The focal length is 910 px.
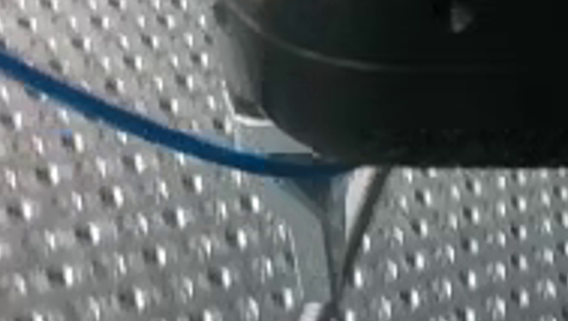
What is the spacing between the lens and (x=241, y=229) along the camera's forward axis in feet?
1.00

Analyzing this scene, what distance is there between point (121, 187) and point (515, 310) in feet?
0.45

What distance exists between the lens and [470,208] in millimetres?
352

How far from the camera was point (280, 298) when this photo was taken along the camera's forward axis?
286 mm

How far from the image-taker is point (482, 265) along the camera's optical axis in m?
0.32

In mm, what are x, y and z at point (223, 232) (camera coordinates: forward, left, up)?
(302, 19, -23)

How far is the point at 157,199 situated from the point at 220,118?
0.06m

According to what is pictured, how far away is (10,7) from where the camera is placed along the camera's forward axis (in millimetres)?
380

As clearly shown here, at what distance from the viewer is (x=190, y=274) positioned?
282mm

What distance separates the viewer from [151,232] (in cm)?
29.3

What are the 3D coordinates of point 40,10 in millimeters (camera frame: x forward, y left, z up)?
(380, 93, 58)

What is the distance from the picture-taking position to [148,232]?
0.29 m

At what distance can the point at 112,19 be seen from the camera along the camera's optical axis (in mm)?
390

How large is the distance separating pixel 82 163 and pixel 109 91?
4.5 cm

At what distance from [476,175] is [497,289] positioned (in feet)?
0.23

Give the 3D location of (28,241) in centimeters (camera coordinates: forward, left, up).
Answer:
(27.8, 7.3, -2.4)
